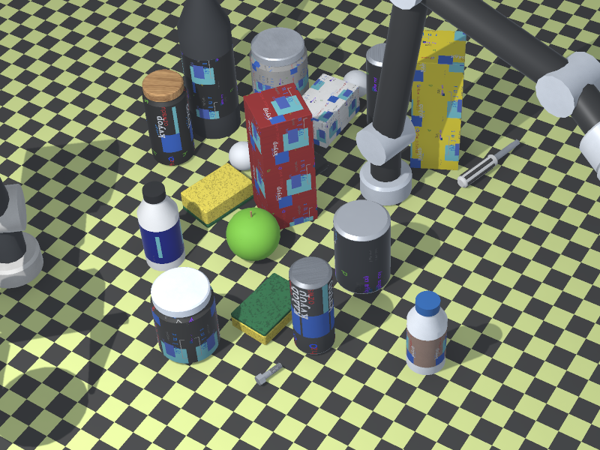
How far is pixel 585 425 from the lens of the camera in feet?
4.958

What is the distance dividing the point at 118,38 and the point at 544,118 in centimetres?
71.0

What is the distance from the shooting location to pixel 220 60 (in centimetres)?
180.0

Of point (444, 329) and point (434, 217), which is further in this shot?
point (434, 217)

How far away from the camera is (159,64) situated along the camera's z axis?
203.1 centimetres

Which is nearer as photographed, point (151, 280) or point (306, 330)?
point (306, 330)

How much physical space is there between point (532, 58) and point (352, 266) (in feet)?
1.176

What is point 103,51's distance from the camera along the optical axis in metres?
2.061

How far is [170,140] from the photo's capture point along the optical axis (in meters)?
1.819

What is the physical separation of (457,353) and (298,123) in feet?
1.178

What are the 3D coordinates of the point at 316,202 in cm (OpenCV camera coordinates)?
(2.3, -3.2, 174.8)

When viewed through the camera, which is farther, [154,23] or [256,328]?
[154,23]

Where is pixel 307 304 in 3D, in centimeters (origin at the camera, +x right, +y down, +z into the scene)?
(1.0, 9.7, 153.1)

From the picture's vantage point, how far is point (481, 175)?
1.806m

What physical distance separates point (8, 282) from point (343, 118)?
0.550 meters

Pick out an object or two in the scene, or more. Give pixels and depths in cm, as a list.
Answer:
- bottle (426,334): 151.7 cm

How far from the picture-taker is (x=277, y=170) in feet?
5.513

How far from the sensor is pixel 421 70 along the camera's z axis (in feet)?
5.585
